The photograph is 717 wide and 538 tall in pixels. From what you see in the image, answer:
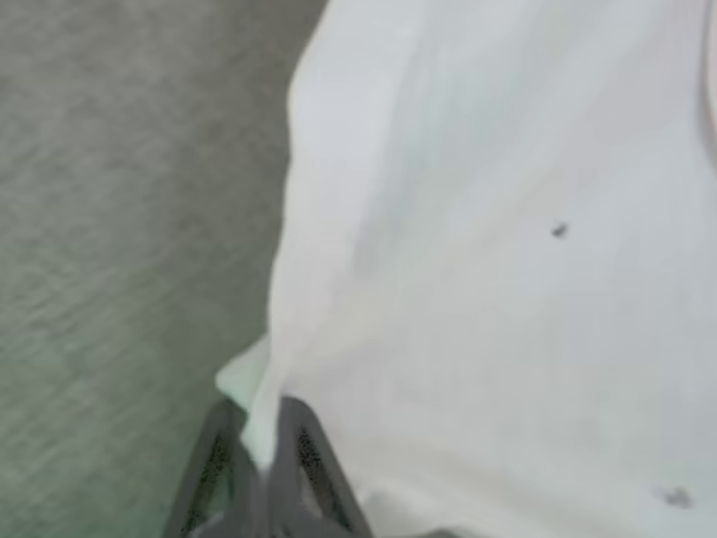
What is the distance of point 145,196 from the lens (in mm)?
115

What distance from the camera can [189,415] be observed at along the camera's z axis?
0.109 metres

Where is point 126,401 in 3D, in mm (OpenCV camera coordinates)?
(-34, 20, 107)

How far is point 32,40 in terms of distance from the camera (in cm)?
11.6

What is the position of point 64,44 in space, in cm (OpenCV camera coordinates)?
(-4.7, -3.6, 11.7)

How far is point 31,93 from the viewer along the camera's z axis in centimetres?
11.3

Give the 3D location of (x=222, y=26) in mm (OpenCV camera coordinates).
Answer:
(-23, -41, 128)

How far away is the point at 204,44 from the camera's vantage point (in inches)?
4.96

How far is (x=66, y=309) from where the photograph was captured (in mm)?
107

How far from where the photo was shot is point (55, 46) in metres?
0.117

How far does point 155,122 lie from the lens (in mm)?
119

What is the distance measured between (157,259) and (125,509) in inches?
1.49

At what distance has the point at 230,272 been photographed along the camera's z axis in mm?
117
